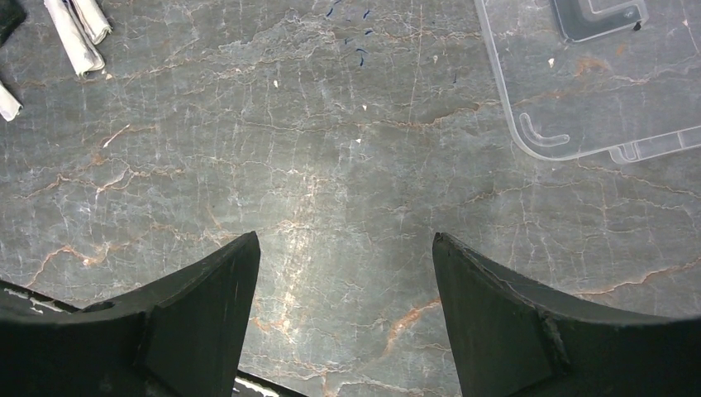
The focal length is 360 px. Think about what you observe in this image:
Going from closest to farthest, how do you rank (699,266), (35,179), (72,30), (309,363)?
1. (699,266)
2. (309,363)
3. (72,30)
4. (35,179)

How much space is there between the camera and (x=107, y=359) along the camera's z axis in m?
0.056

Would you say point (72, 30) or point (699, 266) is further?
point (72, 30)

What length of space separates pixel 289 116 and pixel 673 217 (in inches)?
10.03

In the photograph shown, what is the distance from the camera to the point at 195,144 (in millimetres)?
290

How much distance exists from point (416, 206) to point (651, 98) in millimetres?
154

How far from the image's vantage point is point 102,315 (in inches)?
2.52

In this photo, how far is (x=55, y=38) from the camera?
0.327 m

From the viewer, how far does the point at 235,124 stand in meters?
0.281

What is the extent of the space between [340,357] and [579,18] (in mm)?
276

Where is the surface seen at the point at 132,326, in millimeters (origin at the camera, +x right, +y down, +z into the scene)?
(-38, 22, 62)

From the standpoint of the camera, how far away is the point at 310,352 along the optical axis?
26.4cm

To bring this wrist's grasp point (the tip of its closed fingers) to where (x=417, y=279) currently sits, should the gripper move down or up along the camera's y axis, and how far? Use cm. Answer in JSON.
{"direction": "down", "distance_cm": 3.8}

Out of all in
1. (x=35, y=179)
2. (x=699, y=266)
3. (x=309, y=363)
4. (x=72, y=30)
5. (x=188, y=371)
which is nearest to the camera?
(x=188, y=371)

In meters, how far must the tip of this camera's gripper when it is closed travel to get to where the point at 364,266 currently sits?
0.110

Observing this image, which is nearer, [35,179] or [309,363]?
[309,363]

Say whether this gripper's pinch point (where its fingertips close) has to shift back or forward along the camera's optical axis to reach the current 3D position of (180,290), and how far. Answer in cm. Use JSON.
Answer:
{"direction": "back", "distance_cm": 6.5}

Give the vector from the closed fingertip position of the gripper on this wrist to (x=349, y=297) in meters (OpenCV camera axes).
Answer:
(0.002, 0.054, 0.108)

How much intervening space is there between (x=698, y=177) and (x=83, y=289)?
46.4cm

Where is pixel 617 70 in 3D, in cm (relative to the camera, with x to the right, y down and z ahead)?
(16.4, -7.9, 21.7)

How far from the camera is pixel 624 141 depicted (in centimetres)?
21.5

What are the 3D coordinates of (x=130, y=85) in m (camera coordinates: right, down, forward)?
(-0.189, -0.099, 0.306)

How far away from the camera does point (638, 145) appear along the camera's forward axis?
0.701 feet

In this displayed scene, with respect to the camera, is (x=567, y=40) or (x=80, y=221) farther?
(x=80, y=221)

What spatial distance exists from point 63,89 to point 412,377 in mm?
387

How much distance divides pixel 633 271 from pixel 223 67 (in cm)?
31.8

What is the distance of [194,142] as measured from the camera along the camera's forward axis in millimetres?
290
